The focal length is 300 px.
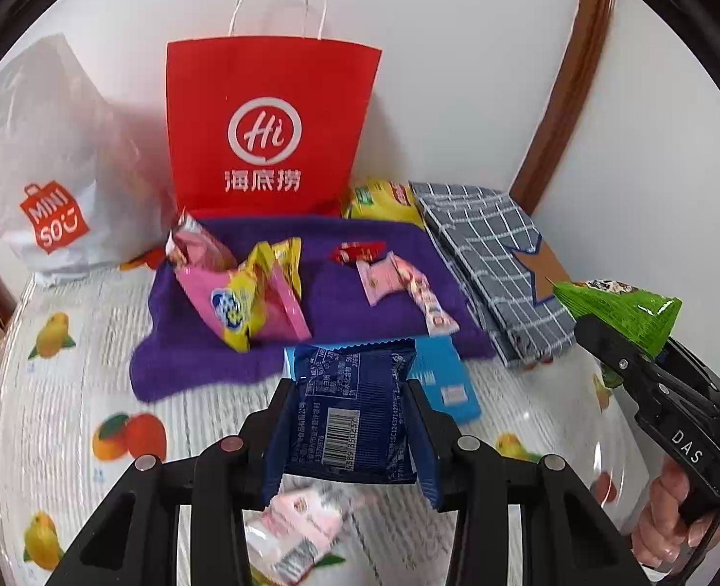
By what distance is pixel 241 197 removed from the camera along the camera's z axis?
0.345 m

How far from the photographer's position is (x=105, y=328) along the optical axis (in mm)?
242

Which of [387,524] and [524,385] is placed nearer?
[387,524]

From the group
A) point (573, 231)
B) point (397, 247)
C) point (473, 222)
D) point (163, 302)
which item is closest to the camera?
point (163, 302)

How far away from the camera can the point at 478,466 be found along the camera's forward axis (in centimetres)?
6.0

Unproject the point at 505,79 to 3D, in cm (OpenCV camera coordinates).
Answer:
(28.3, -41.6, 41.6)

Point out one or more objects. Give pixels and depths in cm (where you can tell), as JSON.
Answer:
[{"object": "fruit-print cloth", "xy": [87, 362]}, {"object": "dark blue packet", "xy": [355, 411], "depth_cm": 9.8}]

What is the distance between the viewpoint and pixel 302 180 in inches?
13.84

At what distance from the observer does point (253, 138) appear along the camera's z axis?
0.292m

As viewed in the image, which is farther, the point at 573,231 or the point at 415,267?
the point at 573,231

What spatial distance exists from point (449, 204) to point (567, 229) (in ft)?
1.038

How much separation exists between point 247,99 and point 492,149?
0.498m

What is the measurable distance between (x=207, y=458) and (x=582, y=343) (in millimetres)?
176

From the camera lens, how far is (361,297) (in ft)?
1.170

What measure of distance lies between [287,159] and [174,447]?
0.325 metres

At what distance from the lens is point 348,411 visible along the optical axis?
9.8 centimetres

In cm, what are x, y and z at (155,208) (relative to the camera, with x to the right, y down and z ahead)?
(-26.2, -11.5, 31.1)

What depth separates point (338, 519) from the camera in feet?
0.561
